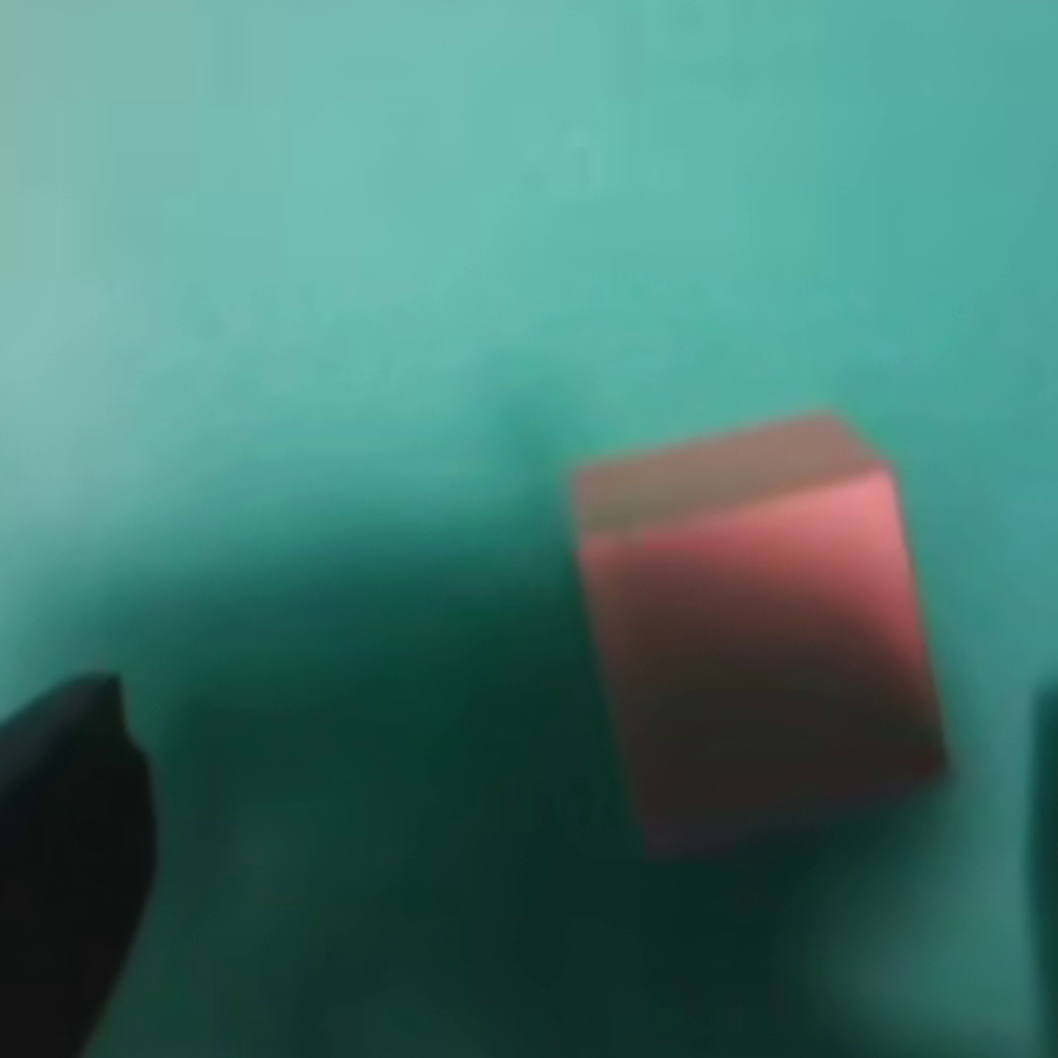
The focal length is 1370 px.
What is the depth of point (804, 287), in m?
0.148
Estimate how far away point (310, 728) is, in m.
0.152
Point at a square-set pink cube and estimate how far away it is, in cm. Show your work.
Pixel: (747, 568)
Edges: (718, 439), (801, 817)
Span in the image = sqrt((801 - 718)^2 + (817 - 439)^2) = 387 px
Real span: about 3.8 cm
Distance from the camera = focal length * real span / span in the image = 1370 * 3.8 / 387 = 13.5 cm
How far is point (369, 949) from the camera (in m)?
0.156
